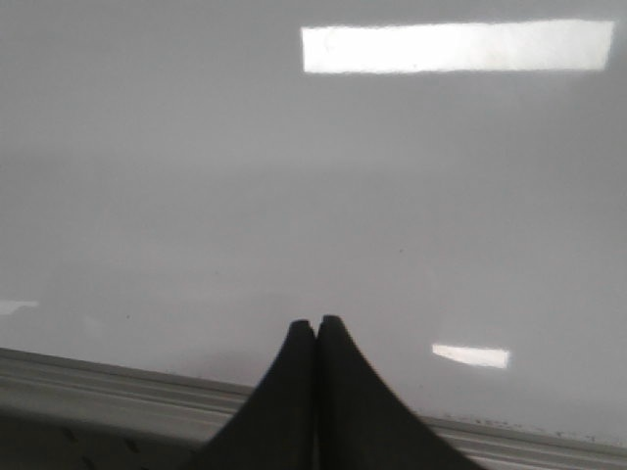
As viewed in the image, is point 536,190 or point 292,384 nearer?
point 292,384

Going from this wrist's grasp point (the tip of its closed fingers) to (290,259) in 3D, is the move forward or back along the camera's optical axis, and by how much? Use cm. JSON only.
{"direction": "forward", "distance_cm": 4.9}

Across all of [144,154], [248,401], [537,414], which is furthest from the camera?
[144,154]

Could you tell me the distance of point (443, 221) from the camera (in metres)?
0.159

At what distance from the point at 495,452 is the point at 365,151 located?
0.337 ft

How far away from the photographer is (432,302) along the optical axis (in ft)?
0.516

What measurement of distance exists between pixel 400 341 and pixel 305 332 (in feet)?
0.208

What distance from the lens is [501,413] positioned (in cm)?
15.3

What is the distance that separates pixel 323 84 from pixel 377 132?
25mm

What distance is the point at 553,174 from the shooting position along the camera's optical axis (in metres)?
0.155

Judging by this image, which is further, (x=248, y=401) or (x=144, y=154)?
(x=144, y=154)

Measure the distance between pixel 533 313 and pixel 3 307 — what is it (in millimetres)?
188

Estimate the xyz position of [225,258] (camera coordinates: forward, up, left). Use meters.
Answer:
(0.169, -0.012, 0.032)

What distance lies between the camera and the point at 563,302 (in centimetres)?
15.2

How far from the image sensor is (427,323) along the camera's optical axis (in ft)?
0.516

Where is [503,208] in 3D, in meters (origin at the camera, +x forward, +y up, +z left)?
(0.156, 0.005, -0.060)

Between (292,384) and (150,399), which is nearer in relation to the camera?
(292,384)

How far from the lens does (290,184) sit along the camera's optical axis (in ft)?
0.549

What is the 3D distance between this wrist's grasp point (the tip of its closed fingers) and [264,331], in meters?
0.052

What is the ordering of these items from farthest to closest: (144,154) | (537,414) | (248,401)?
(144,154) > (537,414) > (248,401)

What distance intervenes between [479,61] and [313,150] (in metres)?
0.062

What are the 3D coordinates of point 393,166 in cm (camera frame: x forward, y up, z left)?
(16.2, 2.0, -2.6)

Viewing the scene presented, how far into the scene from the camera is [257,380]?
6.69 inches

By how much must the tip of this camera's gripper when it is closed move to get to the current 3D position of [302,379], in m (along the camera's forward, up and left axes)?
(-0.032, 0.004, 0.003)

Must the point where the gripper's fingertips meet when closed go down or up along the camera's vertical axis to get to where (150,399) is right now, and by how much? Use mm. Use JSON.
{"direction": "down", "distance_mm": 26}

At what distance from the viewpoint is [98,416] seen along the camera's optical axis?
0.516ft

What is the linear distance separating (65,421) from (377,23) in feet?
0.549
